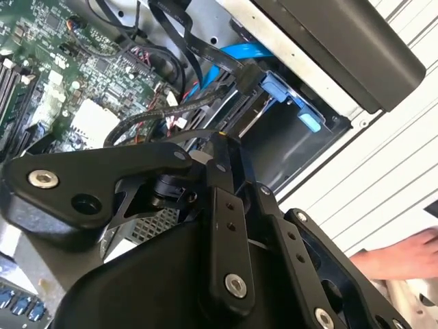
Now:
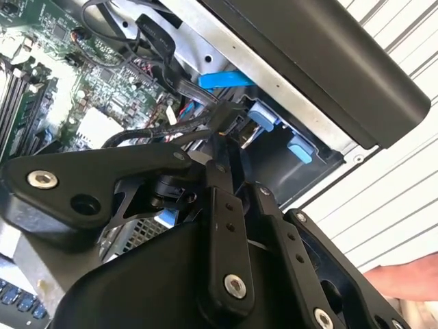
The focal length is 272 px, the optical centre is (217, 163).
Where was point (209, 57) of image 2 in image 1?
[214, 39]
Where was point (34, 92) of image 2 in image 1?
[26, 83]
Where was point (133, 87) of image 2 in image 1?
[131, 76]
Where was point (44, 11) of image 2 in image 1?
[37, 0]
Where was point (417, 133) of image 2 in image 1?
[399, 115]
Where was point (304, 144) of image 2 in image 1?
[313, 114]
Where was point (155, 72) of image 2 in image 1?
[152, 61]
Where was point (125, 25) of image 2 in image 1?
[121, 15]
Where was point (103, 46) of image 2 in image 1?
[99, 35]
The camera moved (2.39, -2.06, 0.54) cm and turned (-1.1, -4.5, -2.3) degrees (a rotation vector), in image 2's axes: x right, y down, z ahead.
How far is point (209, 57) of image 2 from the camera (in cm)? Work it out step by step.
Same point in image 1: (214, 39)
Lens distortion: small
Corrected for the turn = (214, 39) rotated by (1.1, 4.5, 2.3) degrees = (241, 33)
Disparity in x = 241 - 209 = 32 px
Pixels from centre = 241 - 217 = 24 px
Depth = (focal length * move right - pixels from centre * move ahead) / disparity = (272 * 2.39 - 24 * 0.54) / 32 = (650.08 - 12.96) / 32 = 637.12 / 32 = 19.9 cm
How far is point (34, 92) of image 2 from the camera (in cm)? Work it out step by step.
Same point in image 1: (26, 83)
Lens distortion: small
Corrected for the turn = (26, 83) rotated by (1.1, 4.5, 2.3) degrees = (59, 75)
Disparity in x = 59 - 34 = 25 px
Pixels from centre = 59 - 217 = -158 px
Depth = (focal length * move right - pixels from centre * move ahead) / disparity = (272 * 2.39 - (-158) * 0.54) / 25 = (650.08 - (-85.32)) / 25 = 735.4 / 25 = 29.4 cm
